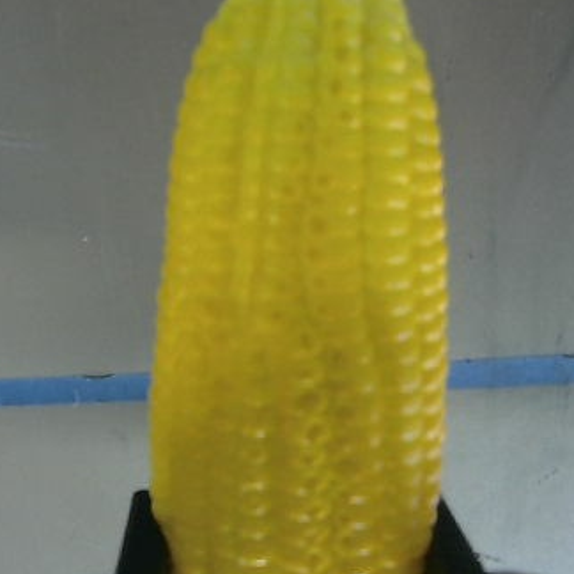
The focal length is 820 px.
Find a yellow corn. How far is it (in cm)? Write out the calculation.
Pixel: (303, 344)
Edge pixels: (167, 242), (443, 242)
Apparent size = 443 − 167 = 276 px
Actual size ≈ 3.9 cm
Depth = focal length × actual size ÷ apparent size = 820 × 3.9 ÷ 276 = 11.6 cm
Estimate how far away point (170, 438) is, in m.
0.12
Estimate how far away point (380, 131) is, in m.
0.11
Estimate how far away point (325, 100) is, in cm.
11.1
